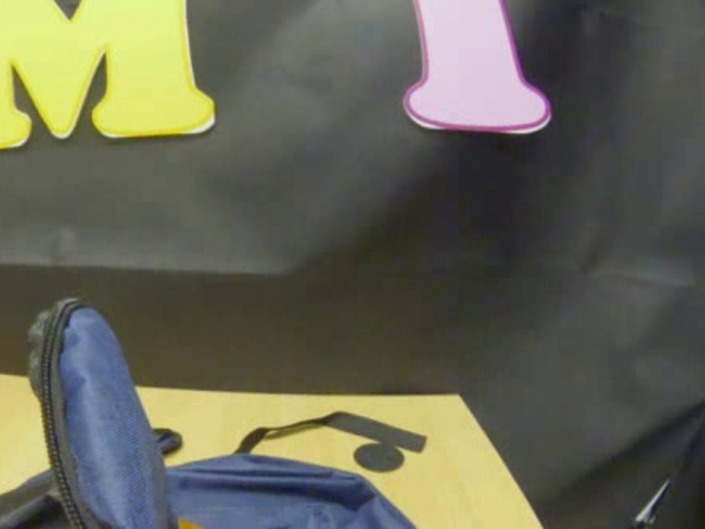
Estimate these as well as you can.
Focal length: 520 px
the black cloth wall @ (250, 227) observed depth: 0.560 m
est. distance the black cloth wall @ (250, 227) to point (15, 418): 0.367 m
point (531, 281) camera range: 0.585 m
